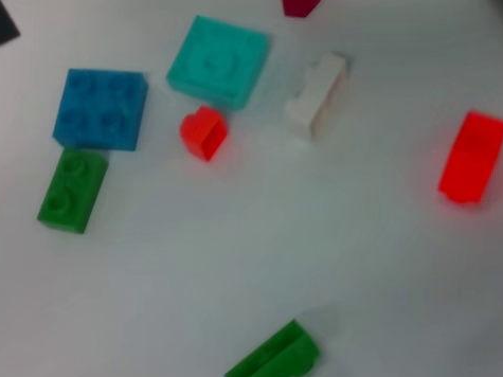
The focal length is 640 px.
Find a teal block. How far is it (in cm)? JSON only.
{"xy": [220, 59], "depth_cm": 26.4}
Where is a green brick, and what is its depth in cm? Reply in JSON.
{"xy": [81, 171], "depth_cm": 25.1}
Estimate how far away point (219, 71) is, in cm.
26.3
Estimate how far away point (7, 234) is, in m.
0.257
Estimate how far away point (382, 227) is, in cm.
24.4
